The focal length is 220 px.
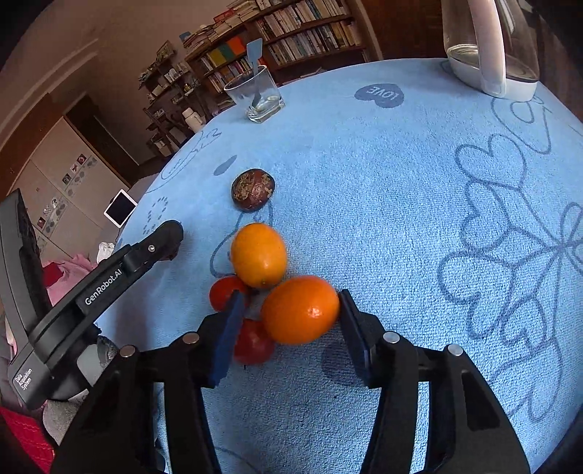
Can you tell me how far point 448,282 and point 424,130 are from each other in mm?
138

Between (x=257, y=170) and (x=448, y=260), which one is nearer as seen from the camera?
(x=448, y=260)

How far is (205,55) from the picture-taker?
59.11 inches

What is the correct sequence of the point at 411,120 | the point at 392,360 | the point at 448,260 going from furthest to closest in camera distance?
1. the point at 411,120
2. the point at 448,260
3. the point at 392,360

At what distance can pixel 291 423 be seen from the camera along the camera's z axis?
0.302ft

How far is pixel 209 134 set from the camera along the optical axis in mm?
367

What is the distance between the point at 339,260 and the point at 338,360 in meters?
0.060

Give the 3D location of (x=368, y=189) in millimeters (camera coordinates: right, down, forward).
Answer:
(57, -35, 152)

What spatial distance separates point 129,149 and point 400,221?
17.397ft

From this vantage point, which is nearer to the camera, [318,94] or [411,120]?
[411,120]

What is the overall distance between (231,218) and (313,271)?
0.102 meters

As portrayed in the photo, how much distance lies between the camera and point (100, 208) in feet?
7.567

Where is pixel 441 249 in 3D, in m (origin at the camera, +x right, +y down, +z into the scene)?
(0.087, 0.006, 0.107)

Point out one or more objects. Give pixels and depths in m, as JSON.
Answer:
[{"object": "orange", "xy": [301, 310], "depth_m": 0.097}]

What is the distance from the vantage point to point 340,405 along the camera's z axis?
0.089m

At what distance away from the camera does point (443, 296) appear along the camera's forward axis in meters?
0.095

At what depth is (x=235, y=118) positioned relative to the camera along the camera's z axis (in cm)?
35.9

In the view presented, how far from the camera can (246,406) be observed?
107 mm
